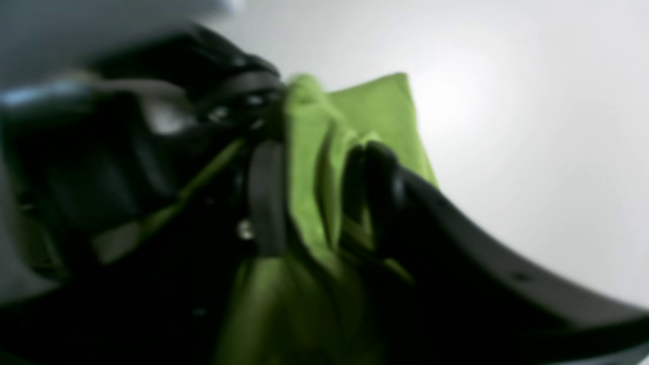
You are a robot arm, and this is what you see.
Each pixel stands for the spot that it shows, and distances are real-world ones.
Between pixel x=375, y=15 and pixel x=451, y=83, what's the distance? Around 52 millimeters.
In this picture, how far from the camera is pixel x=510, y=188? It's 151 millimeters away.
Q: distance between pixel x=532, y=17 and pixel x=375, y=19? It's about 80 millimeters.
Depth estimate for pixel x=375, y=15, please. It's 140 millimeters away.
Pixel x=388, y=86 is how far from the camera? About 134 millimeters from the camera.
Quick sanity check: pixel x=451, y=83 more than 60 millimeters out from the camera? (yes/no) yes
